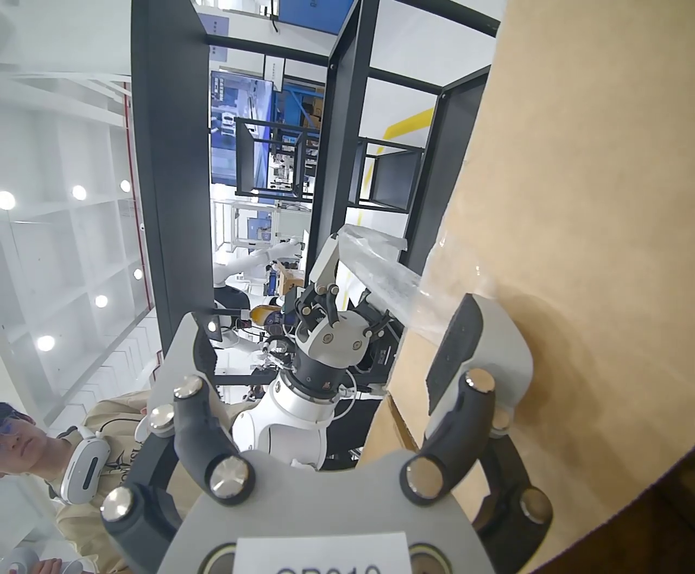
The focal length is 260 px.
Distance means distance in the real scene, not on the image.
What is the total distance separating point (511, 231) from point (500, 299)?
27 mm

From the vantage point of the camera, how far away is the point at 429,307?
0.15 meters

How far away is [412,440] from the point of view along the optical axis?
0.543 feet

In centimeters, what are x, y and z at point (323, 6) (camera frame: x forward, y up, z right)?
(262.3, 305.2, -22.1)

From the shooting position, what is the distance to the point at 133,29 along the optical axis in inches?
13.48

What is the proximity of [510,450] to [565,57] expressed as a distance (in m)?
0.12

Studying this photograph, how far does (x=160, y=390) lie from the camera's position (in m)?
0.08

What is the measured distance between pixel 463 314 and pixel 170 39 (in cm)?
64.9

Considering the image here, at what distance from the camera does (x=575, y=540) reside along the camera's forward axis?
74mm

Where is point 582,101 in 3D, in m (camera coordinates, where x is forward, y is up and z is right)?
(0.072, 0.056, 0.071)

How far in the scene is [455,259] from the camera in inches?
5.20

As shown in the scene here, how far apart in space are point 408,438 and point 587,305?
134mm

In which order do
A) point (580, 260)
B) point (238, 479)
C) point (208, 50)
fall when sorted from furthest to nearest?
point (208, 50), point (580, 260), point (238, 479)

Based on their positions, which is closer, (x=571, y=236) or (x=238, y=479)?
(x=238, y=479)

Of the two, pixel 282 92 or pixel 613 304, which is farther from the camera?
pixel 282 92

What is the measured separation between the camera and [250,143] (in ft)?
4.54

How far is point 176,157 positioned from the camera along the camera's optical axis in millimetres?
509

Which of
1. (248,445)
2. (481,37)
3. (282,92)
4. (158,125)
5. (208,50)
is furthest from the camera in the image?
(282,92)

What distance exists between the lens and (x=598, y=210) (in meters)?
0.07

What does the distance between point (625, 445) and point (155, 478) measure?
0.411 feet

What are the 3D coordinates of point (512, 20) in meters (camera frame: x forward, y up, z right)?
(0.094, 0.107, 0.068)

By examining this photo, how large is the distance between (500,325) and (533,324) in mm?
20

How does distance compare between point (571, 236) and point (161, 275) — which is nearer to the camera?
point (571, 236)
